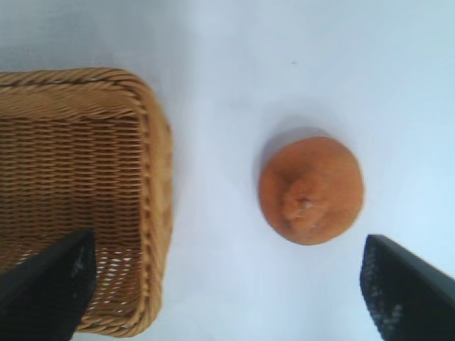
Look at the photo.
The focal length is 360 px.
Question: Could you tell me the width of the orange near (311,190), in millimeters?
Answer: 89 mm.

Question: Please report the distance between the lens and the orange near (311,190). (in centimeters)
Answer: 29.2 cm.

